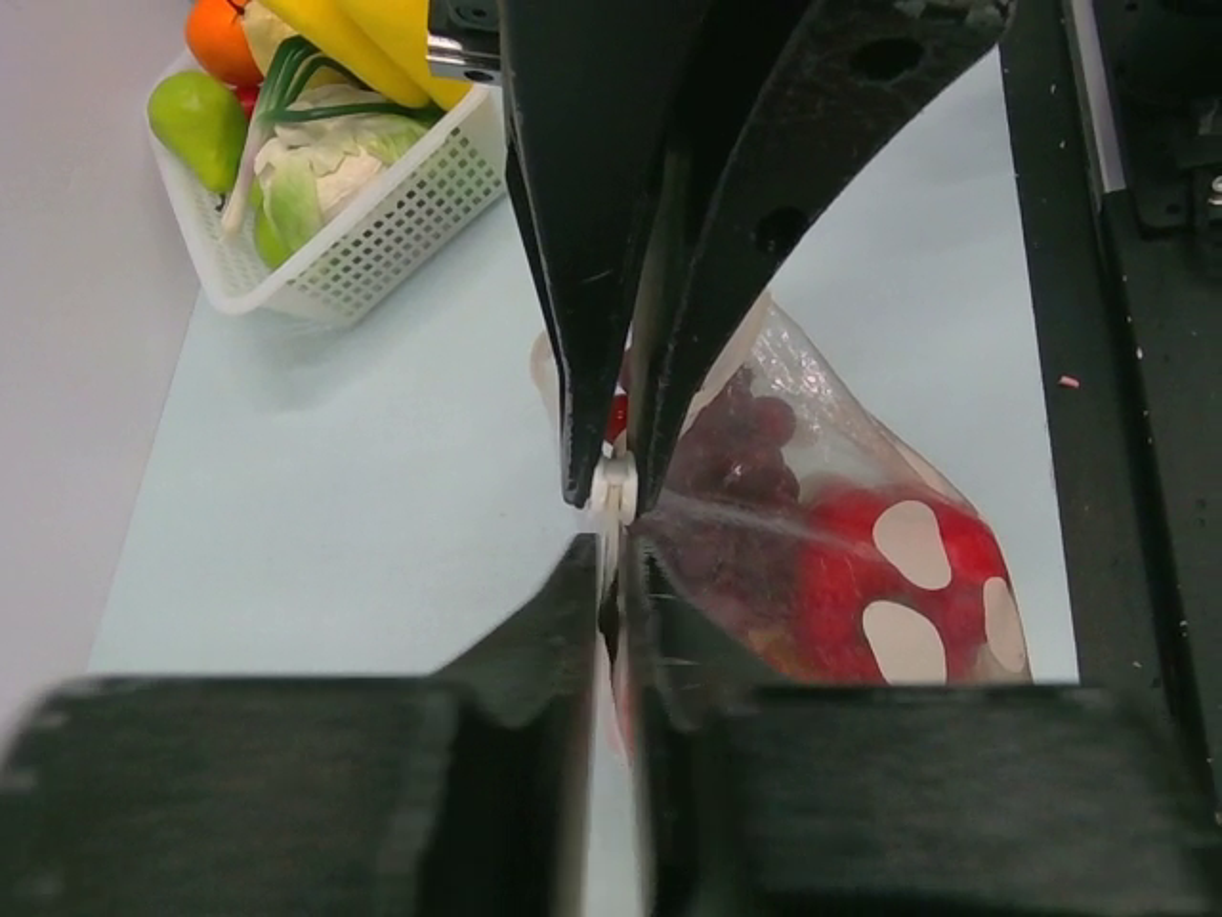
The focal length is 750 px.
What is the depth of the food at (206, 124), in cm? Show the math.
Real size ≈ 6.6 cm
Endpoints: (175, 156), (233, 98)
Apparent size = sqrt((233 - 175)^2 + (156 - 98)^2) = 82 px
Distance = focal length * real size / apparent size = 750 * 6.6 / 82 = 60.4 cm
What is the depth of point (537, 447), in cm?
50.0
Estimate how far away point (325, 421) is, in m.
0.587
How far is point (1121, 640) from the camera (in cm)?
33.6
